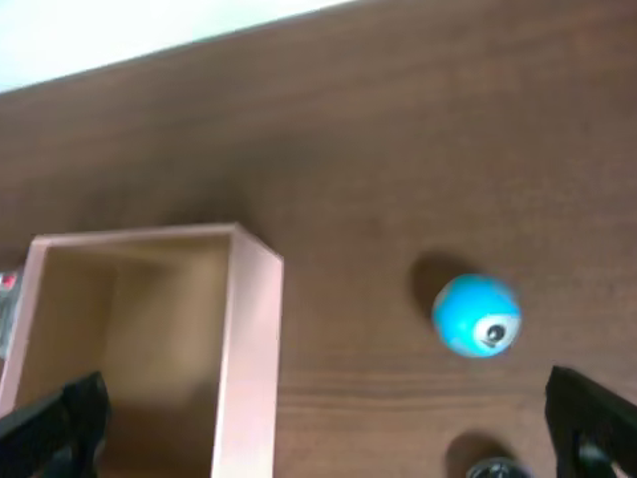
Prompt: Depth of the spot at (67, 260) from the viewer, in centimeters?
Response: Approx. 37.6 cm.

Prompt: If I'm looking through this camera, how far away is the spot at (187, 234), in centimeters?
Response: Approx. 31.8 cm.

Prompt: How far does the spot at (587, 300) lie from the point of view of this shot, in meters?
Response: Approx. 0.328 m.

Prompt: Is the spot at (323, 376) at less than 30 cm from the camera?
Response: No.

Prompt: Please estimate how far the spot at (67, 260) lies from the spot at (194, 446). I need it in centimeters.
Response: Approx. 19.7 cm.

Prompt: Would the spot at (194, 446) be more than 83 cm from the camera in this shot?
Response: No.

